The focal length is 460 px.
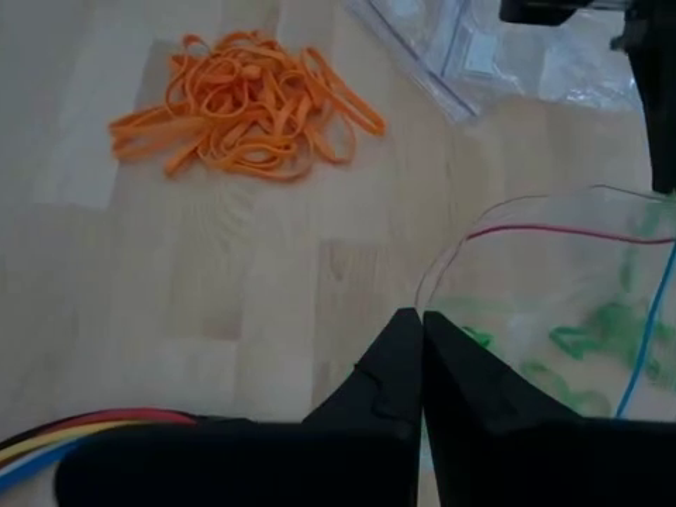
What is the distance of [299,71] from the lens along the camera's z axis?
1.042 feet

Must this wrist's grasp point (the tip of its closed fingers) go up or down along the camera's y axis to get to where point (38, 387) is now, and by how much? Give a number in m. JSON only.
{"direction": "down", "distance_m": 0.050}

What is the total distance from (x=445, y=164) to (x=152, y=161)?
0.642 feet

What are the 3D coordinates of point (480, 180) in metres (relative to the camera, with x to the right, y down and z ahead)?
(0.102, -0.052, 0.321)

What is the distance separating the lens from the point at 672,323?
296mm

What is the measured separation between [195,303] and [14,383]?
95mm

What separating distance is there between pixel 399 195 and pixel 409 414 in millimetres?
259

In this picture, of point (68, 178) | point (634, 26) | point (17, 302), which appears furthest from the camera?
point (68, 178)

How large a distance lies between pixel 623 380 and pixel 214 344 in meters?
0.252

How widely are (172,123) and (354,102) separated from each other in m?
0.123

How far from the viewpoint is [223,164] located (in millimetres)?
299

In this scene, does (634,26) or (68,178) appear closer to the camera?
(634,26)

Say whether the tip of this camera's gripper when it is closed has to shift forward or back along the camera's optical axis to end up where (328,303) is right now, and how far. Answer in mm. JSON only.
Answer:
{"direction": "forward", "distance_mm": 169}

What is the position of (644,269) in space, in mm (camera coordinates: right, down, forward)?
(218, 12, 309)

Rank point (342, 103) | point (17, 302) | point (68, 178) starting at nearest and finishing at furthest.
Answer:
point (17, 302) < point (68, 178) < point (342, 103)

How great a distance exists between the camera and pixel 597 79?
1.205 ft

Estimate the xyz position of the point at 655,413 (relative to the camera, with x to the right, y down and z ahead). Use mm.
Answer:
(200, 101, 271)

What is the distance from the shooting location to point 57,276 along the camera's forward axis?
267 millimetres

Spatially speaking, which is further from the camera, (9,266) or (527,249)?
(527,249)

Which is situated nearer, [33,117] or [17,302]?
[17,302]

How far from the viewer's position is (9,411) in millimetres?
240

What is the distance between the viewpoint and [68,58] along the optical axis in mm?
322

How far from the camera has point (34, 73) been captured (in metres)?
0.314

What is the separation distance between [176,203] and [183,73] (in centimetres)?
9.1

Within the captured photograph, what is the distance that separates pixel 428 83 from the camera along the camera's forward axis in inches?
13.63

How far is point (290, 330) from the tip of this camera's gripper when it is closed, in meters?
0.169

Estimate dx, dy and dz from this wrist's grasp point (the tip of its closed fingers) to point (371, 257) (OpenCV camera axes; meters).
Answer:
(0.003, -0.017, 0.183)
